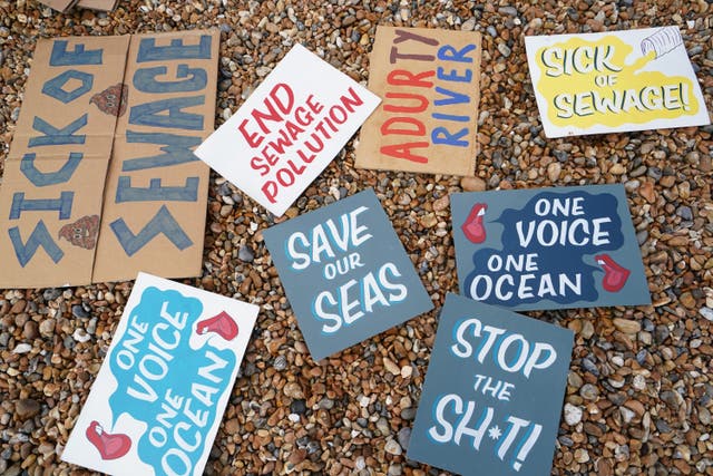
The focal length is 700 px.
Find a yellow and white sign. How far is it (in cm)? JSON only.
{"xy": [614, 83], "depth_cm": 237.1}
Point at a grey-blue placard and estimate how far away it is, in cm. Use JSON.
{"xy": [548, 248], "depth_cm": 219.3}
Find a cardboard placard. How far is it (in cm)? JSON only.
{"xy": [160, 159], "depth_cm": 237.7}
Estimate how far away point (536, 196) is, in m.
2.250
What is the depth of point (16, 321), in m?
2.254
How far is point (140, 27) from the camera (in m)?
2.593
